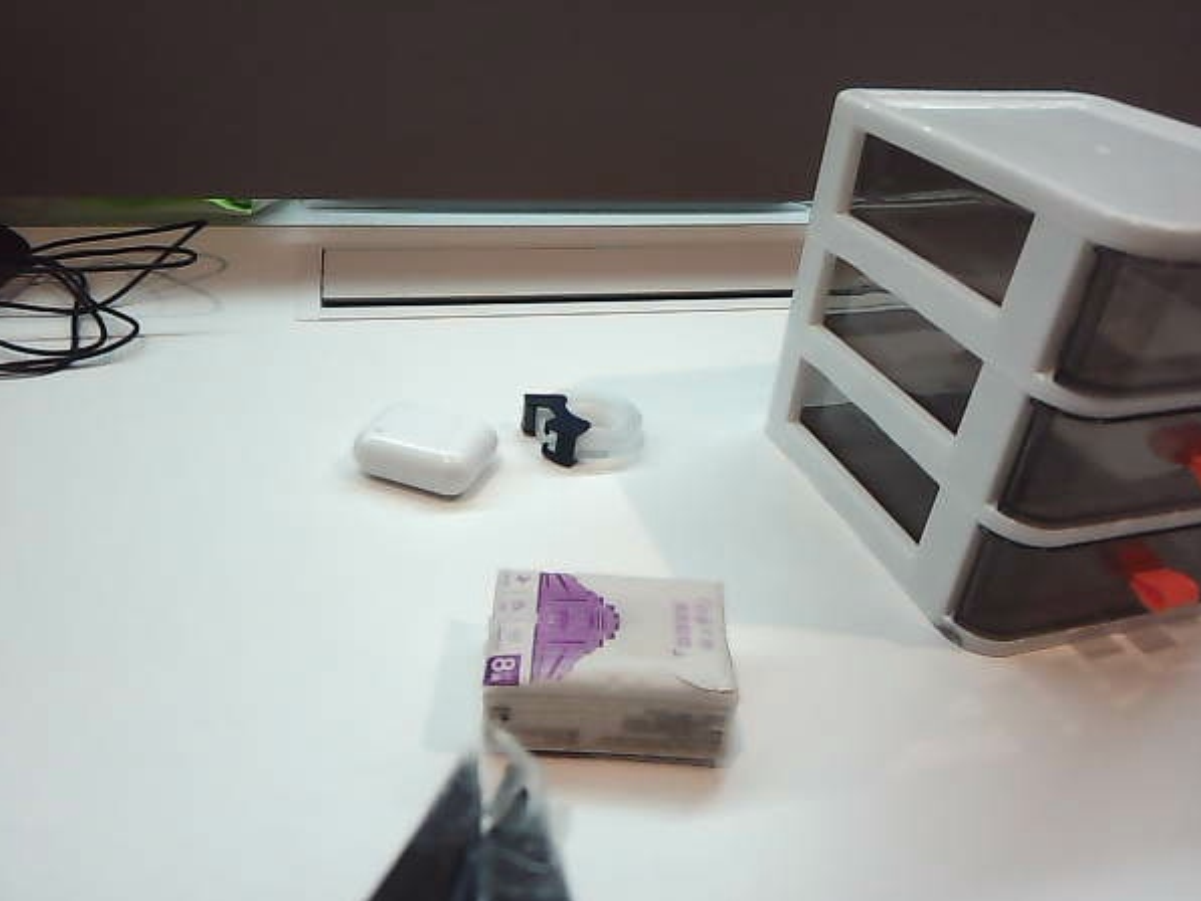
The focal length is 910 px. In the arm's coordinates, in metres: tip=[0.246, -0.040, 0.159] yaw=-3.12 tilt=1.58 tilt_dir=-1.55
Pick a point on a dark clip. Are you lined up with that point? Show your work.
Dark clip: pixel (582, 429)
Where the gripper would land if lowered vertically: below the picture
Offset right in the picture ≈ 0.012 m
Offset up in the picture ≈ 0.292 m
Picture right, in the arm's axes = (cos(yaw), sin(yaw)) = (cos(-3.12), sin(-3.12)) = (-1.000, -0.022)
Picture up, in the arm's axes = (-sin(yaw), cos(yaw)) = (0.022, -1.000)
Move = offset right · picture right + offset up · picture up = 0.012 · (-1.000, -0.022) + 0.292 · (0.022, -1.000) = (-0.006, -0.292) m
Goal = tip + move = (0.246, -0.040) + (-0.006, -0.292) = (0.240, -0.332) m
Length of the move = √((-0.006)² + (-0.292)²) = 0.292 m
Lined up (within 0.02 m)? 0.292 ≥ 0.02, so no
